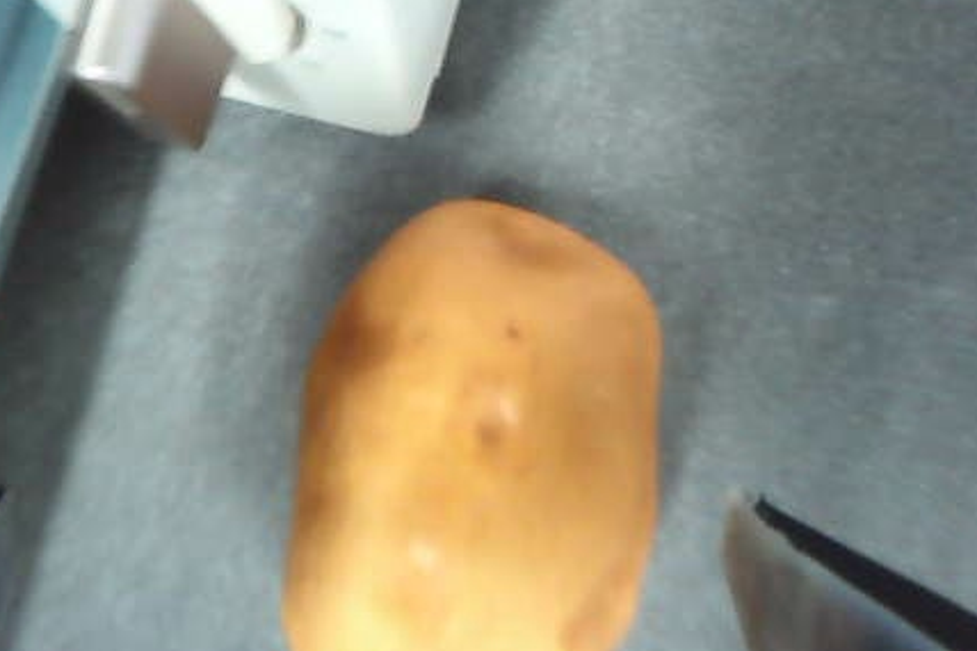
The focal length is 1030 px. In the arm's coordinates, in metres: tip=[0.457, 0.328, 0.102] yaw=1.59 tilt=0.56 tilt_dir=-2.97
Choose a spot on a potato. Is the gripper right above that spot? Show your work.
Potato: pixel (478, 464)
Where the gripper would land: (406, 512)
Offset right in the picture ~ 0.011 m
Offset up in the picture ~ 0.008 m
Picture right, in the arm's axes = (cos(yaw), sin(yaw)) = (cos(1.59), sin(1.59)) = (-0.019, 1.000)
Picture up, in the arm's axes = (-sin(yaw), cos(yaw)) = (-1.000, -0.019)
Move = offset right * picture right + offset up * picture up = 0.011 * (-0.019, 1.000) + 0.008 * (-1.000, -0.019) = (-0.008, 0.011) m
Target = tip + move = (0.457, 0.328) + (-0.008, 0.011) = (0.449, 0.339) m
Distance to move = sqrt((-0.008)**2 + 0.011**2) = 0.014 m
Lined up (within 0.02 m)? 0.014 < 0.02, so yes
